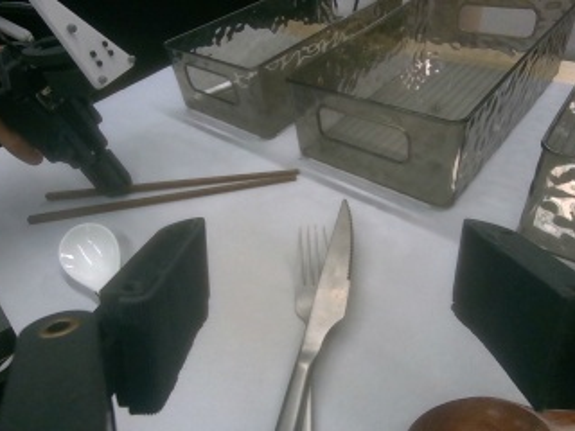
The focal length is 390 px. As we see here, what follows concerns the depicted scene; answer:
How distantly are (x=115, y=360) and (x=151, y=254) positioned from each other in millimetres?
21

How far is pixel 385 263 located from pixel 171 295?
213mm

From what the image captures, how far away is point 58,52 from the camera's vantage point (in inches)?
10.64

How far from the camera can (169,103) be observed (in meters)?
0.501

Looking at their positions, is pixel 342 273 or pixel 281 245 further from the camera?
pixel 281 245

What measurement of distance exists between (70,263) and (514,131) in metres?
0.387

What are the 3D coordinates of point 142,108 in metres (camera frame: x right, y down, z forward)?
(-0.184, -0.137, 0.502)

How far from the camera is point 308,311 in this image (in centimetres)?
24.7

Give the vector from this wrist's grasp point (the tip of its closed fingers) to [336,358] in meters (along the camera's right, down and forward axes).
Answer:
(0.017, 0.076, 0.112)

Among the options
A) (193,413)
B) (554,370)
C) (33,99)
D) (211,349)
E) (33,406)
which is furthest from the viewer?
(33,99)

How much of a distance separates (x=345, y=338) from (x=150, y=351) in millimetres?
181

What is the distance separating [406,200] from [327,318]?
129 mm

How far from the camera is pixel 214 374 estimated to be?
0.752ft

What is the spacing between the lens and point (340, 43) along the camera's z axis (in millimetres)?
360

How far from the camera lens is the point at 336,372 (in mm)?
217

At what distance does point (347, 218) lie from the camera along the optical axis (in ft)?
0.900

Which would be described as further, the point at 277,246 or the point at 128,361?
the point at 277,246

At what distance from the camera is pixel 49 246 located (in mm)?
337

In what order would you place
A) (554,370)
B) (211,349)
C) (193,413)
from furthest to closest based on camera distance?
(211,349) → (193,413) → (554,370)

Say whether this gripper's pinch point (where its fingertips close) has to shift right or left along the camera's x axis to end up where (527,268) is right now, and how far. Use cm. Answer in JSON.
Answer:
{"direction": "right", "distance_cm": 3.6}

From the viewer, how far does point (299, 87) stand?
313 mm

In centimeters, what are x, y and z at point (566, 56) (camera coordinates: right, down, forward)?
(32.6, -18.5, 44.4)

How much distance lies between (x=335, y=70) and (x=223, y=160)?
13.7 centimetres

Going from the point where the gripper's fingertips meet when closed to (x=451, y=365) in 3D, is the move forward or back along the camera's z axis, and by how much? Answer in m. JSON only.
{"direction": "forward", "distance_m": 0.097}

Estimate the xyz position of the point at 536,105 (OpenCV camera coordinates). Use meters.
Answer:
(0.240, -0.107, 0.369)

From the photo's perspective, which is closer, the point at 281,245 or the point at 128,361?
the point at 128,361

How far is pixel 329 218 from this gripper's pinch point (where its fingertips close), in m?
0.196
